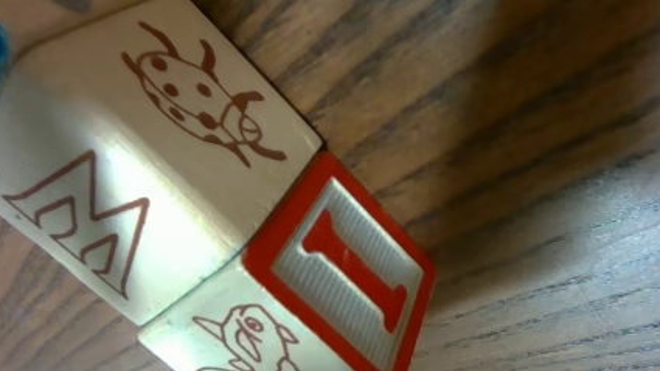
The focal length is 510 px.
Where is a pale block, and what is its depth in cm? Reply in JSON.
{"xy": [146, 148], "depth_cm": 6.1}
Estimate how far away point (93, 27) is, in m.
0.060
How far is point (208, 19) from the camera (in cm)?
7.5
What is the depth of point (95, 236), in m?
0.068
